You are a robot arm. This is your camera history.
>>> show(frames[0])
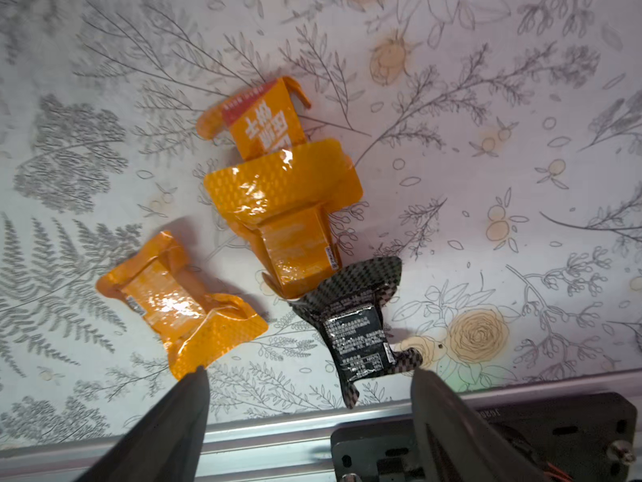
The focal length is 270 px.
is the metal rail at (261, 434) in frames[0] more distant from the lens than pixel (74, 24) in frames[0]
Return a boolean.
true
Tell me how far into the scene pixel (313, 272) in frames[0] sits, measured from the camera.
14.9 cm
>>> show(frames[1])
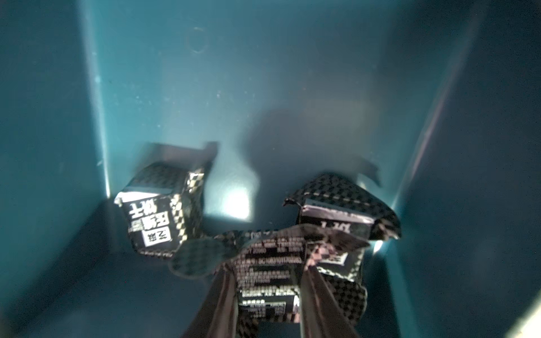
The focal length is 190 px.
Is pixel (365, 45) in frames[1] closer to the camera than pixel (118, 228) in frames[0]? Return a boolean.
true
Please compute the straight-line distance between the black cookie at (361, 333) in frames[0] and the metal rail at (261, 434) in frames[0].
11.3 cm
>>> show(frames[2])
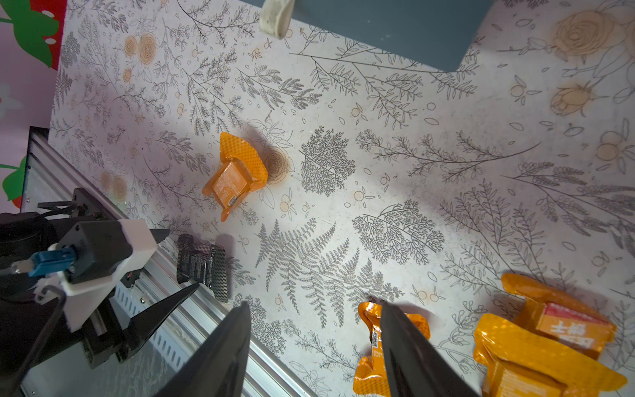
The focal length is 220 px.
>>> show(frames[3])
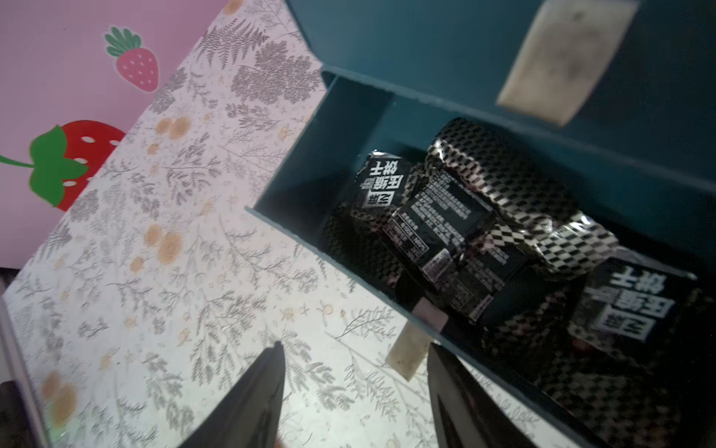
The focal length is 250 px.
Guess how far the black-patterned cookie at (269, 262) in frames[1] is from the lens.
8.0 cm
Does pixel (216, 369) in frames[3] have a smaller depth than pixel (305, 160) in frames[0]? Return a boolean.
false
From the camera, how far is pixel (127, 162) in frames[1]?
12.9 cm
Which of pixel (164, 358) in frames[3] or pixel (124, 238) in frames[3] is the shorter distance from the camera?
pixel (164, 358) in frames[3]
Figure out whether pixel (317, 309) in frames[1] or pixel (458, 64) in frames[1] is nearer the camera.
pixel (317, 309) in frames[1]
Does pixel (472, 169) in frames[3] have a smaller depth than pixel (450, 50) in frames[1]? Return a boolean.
false
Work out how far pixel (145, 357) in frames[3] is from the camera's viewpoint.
28.4 cm
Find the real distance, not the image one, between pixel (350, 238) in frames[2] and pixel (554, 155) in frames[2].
15.9 cm
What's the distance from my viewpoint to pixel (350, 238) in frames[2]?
21.5 cm
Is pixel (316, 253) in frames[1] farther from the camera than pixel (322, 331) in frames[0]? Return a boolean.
false
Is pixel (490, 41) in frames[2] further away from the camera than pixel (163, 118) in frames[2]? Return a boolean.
false
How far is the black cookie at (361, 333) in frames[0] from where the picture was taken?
16.5 cm
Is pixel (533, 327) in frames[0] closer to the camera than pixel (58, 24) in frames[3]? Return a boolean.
true
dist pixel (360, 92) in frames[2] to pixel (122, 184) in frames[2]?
38.8 cm
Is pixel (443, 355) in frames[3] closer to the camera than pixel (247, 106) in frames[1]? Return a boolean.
true
